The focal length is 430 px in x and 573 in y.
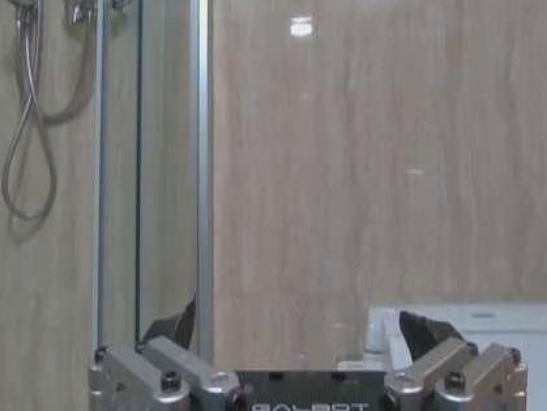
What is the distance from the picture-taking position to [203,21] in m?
1.047

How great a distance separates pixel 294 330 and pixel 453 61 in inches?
24.59

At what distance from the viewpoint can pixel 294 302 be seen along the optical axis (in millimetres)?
1004

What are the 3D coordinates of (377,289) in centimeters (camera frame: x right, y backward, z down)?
(24.2, -99.0, 14.7)

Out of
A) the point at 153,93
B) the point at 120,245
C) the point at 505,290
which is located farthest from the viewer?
the point at 505,290

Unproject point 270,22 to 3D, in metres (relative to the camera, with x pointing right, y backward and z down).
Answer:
(-0.010, -1.076, -0.353)

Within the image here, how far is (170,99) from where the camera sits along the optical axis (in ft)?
2.848

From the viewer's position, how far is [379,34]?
1046 mm

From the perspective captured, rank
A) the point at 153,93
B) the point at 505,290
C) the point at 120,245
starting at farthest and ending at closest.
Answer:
the point at 505,290 → the point at 153,93 → the point at 120,245

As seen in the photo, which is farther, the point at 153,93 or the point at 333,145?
the point at 333,145

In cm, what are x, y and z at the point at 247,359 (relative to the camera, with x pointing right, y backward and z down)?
(-6.4, -99.3, 26.9)

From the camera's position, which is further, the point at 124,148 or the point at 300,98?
the point at 300,98

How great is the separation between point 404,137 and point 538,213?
1.092 ft

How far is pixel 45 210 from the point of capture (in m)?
1.049

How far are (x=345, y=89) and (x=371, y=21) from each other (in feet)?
0.489

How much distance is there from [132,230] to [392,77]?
694 millimetres

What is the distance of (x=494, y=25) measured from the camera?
3.311 ft

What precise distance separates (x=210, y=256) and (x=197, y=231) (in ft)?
0.183

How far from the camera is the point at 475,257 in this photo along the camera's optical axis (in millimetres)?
971

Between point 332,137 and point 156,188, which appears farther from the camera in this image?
point 332,137

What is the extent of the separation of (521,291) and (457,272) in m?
0.148

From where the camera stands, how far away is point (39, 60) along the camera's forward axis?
107.7cm

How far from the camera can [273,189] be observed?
40.84 inches
